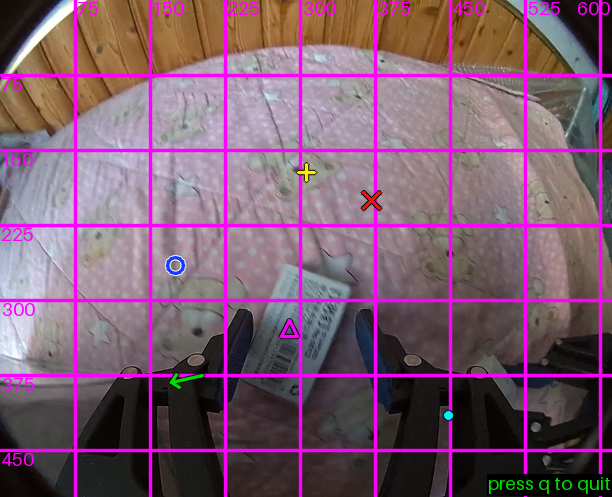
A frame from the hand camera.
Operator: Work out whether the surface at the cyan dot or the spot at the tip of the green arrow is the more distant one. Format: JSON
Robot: {"estimate": "surface at the cyan dot"}
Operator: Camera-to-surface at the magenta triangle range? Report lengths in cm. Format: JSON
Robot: {"estimate_cm": 12.7}
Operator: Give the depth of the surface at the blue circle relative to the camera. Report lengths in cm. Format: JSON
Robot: {"estimate_cm": 13.8}
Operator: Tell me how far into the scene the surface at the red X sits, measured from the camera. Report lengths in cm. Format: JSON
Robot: {"estimate_cm": 15.9}
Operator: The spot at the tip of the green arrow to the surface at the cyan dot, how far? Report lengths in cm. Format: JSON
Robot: {"estimate_cm": 16.2}
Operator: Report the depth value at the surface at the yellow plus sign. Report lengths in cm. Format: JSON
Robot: {"estimate_cm": 16.5}
